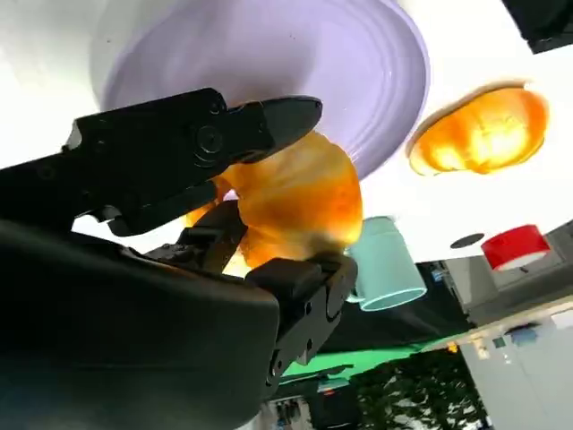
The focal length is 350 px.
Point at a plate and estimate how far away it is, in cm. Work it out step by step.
Position in the image: (354, 54)
Opposite edges: (150, 28), (423, 102)
Apparent span = √((423 − 150)² + (102 − 28)²) = 283 px
True span ≈ 16.2 cm
Distance from the camera = focal length × true span ÷ apparent span = 350 × 16.2 ÷ 283 = 20.0 cm
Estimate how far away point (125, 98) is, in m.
0.18
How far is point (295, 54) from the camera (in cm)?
19.5
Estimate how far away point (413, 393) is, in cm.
362.1
